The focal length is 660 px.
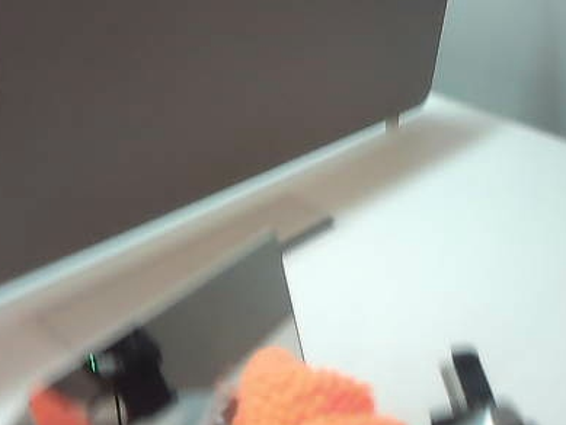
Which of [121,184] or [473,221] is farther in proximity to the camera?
[473,221]

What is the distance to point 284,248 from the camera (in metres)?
0.84

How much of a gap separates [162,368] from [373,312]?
1.248ft

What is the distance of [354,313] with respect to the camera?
2.431 ft

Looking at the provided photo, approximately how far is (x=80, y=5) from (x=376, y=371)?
45.6 cm

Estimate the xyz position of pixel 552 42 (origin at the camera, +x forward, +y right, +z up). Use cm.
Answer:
(130.0, 54.7, 34.4)

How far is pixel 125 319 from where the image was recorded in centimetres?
71.3

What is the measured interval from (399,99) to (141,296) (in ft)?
1.97

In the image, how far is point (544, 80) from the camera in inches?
52.87

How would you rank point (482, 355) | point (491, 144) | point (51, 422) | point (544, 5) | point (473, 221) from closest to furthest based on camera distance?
1. point (51, 422)
2. point (482, 355)
3. point (473, 221)
4. point (491, 144)
5. point (544, 5)

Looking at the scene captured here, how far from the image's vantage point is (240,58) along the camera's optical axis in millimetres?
807

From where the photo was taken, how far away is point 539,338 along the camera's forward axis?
0.72 m

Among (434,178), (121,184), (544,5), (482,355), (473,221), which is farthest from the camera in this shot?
(544,5)

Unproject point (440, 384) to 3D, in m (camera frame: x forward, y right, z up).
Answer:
(0.656, 0.154, -0.169)

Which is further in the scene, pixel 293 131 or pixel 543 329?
pixel 293 131

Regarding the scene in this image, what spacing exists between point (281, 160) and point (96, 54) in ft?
1.20

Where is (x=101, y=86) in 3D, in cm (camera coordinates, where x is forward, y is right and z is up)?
(68.0, -18.6, 12.9)

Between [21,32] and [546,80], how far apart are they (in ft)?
3.58

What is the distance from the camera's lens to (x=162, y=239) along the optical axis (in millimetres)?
840

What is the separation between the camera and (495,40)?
1391mm

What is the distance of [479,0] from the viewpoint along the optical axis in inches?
54.38

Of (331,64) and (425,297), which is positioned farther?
(331,64)

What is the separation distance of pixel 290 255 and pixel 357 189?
20.1cm
